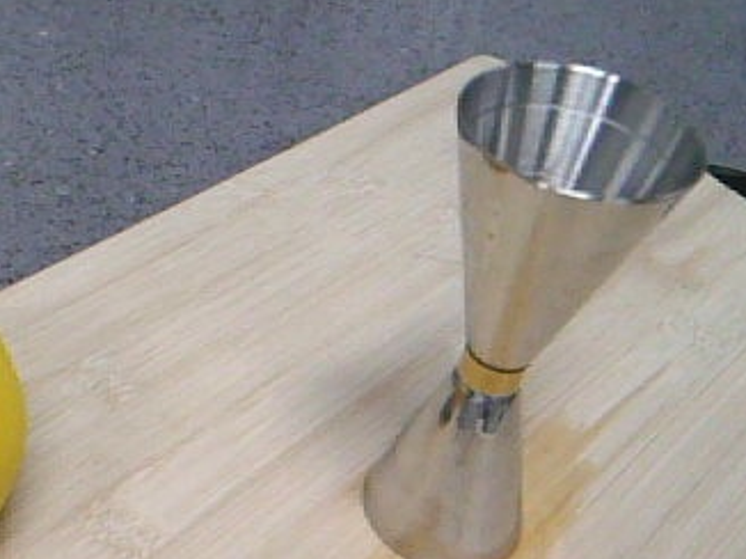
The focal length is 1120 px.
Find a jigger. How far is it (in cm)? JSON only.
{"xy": [570, 159], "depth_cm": 22.4}
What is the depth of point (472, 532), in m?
0.271
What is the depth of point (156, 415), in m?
0.300
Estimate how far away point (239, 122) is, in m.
0.441
